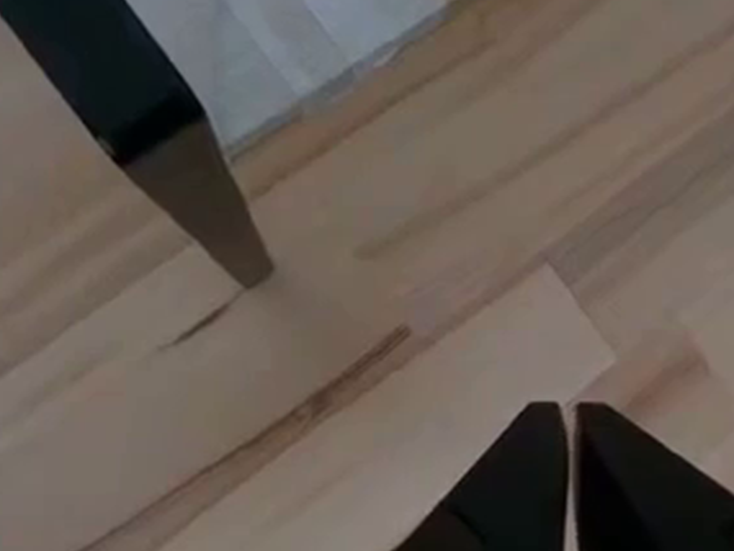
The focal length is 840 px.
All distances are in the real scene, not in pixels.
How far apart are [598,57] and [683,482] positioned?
0.24 metres

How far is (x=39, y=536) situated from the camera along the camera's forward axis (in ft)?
0.86

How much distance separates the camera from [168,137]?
95mm

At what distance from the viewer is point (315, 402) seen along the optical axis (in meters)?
0.27

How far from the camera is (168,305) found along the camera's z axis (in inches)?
10.62

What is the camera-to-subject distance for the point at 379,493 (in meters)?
0.27

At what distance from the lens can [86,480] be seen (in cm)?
26.4

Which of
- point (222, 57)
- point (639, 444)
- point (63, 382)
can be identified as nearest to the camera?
point (639, 444)

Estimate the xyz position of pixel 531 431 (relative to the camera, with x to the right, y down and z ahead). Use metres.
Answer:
(0.019, 0.018, 0.094)

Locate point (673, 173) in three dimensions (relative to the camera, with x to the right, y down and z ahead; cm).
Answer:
(10.8, -3.6, 28.3)

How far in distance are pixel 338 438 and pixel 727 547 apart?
211mm

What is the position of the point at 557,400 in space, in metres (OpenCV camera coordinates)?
(0.064, 0.042, 0.273)

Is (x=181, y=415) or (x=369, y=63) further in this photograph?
(x=181, y=415)

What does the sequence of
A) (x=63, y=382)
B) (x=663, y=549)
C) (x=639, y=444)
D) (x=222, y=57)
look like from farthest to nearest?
(x=63, y=382)
(x=222, y=57)
(x=639, y=444)
(x=663, y=549)

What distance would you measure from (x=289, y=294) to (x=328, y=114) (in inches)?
2.36

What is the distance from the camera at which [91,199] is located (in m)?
0.27

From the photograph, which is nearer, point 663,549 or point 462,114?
point 663,549

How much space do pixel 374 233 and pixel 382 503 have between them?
87 mm

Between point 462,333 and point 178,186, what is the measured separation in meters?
0.17

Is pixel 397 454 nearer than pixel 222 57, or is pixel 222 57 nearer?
pixel 222 57

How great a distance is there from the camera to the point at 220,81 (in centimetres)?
12.4

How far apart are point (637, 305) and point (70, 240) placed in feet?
0.60

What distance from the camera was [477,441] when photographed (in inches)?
10.66
